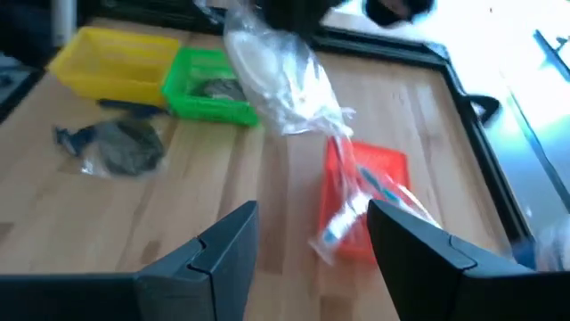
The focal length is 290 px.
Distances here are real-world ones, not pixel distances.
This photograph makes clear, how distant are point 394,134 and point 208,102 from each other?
30.8cm

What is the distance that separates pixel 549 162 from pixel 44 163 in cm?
240.3

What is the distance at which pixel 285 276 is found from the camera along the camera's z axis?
0.331 metres

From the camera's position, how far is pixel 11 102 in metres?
0.410

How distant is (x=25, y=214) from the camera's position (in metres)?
0.326

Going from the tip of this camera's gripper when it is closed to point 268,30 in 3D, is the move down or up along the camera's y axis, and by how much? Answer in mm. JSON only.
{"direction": "up", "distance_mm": 104}

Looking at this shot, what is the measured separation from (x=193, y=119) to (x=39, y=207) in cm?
21.6

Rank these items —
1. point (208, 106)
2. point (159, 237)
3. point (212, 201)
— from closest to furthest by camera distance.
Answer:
1. point (159, 237)
2. point (212, 201)
3. point (208, 106)

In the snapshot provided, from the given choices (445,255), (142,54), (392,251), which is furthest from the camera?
(142,54)

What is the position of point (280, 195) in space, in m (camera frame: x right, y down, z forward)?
(-0.013, 0.049, 0.391)

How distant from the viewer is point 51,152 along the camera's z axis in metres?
0.375

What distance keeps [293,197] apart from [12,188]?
0.341 meters

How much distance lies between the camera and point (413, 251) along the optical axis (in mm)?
74

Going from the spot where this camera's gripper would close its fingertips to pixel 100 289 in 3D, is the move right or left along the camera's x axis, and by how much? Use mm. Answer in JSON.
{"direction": "left", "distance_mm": 33}

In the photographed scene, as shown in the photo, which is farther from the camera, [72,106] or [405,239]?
[72,106]

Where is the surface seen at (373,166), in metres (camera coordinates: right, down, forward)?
(0.115, 0.009, 0.398)

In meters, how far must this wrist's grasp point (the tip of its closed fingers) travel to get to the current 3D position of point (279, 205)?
0.278

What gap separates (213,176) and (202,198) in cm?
3.5

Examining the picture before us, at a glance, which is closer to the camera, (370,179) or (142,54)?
(370,179)

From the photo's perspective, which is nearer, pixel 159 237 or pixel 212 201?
pixel 159 237

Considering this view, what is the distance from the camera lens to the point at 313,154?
0.440 meters

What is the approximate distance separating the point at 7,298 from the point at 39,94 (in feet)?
1.743

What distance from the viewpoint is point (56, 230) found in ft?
1.056

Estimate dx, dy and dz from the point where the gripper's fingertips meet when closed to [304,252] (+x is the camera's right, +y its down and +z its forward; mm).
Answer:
(6, 95, 242)

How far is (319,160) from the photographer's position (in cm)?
43.6

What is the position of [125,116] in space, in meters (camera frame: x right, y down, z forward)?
(-0.241, -0.063, 0.416)

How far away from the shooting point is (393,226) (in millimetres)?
84
